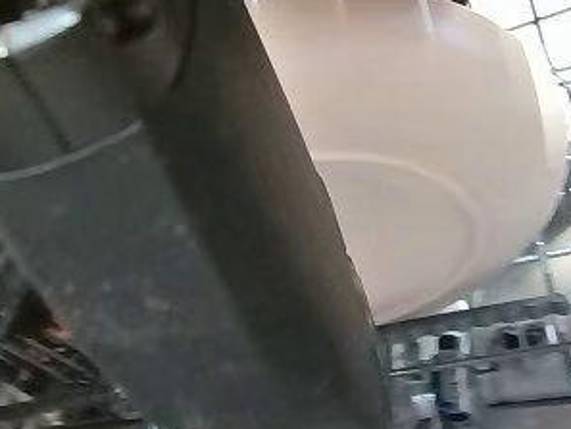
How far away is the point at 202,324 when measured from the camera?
0.233ft

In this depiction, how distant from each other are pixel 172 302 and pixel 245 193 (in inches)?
0.62

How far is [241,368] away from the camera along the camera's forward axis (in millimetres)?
78

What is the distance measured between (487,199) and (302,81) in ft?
0.198

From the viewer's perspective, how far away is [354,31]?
12.5cm

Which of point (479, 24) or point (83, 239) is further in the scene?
point (479, 24)

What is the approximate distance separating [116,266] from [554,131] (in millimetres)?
124

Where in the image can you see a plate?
[423, 152]

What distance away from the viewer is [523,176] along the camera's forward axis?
5.87 inches

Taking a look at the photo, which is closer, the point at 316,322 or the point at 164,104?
the point at 164,104

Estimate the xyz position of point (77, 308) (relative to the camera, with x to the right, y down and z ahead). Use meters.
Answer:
(-0.023, 0.010, 0.069)

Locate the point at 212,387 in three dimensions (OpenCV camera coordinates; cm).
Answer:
(-0.9, 2.2, 7.9)

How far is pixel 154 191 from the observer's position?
5.8 centimetres

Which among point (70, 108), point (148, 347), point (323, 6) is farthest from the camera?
point (323, 6)

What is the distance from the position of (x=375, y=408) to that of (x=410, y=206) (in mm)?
65

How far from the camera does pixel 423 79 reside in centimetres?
13.0

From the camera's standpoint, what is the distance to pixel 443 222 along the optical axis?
6.11 inches

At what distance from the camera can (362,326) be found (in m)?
0.089
